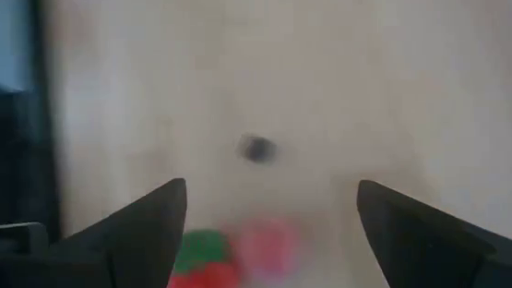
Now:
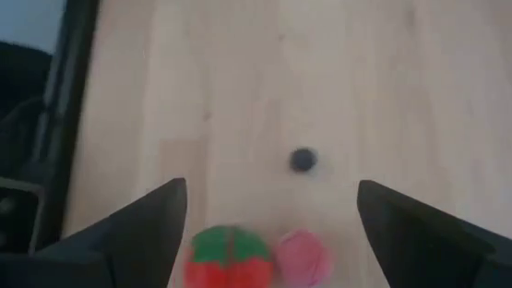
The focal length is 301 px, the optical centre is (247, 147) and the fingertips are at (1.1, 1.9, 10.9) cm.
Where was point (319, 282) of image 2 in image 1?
[286, 271]
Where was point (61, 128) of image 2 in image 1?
[40, 159]
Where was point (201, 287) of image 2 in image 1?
out of view
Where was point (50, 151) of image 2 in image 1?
[36, 182]
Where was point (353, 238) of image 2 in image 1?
[321, 222]
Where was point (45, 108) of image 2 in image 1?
[27, 144]
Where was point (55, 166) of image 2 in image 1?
[44, 196]
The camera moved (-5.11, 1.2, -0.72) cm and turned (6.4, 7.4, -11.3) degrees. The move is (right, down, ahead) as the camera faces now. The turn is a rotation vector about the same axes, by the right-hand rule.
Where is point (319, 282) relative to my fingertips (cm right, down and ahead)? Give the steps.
In image 1: (286, 271)
Lens distortion: small
Without the rotation = (286, 271) rotated by (-6.4, -7.4, 11.3) degrees = (218, 313)
Shift in x = 218 − 319 = -101 px
Pixels from centre = 218 − 247 = -29 px
Depth = (focal length × move right − pixels from centre × move ahead) / shift = (301 × (-5.11) − (-29) × (-0.72)) / (-101) = (-1538.11 − 20.88) / (-101) = -1558.99 / (-101) = 15.4 cm
Right of the camera = (x − centre x) × depth / focal length = (319 − 247) × 15.4 / 301 = 3.7 cm
Down from the camera = (y − centre y) × depth / focal length = (282 − 147) × 15.4 / 301 = 6.9 cm
From the fingertips = (right, down, depth) − fingertips = (3.7, 6.9, 15.4) − (1.1, 1.9, 10.9) = (2.6, 5.0, 4.5) cm
Between the fingers? no
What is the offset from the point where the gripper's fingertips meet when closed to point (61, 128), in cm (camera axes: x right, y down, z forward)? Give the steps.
In image 1: (40, 159)
Lens distortion: small
Without the rotation = (40, 159) rotated by (-6.4, -7.4, 11.3) degrees = (-25, 146)
Shift in x = -25 − 61 = -86 px
Pixels from centre = -25 − 247 = -272 px
Depth = (focal length × move right − pixels from centre × move ahead) / shift = (301 × (-5.11) − (-272) × (-0.72)) / (-86) = (-1538.11 − 195.84) / (-86) = -1733.95 / (-86) = 20.2 cm
Right of the camera ≈ -12.7 cm
Down from the camera ≈ -1.3 cm
From the fingertips = (right, down, depth) − fingertips = (-12.7, -1.3, 20.2) − (1.1, 1.9, 10.9) = (-13.8, -3.2, 9.3) cm
Between the fingers? no
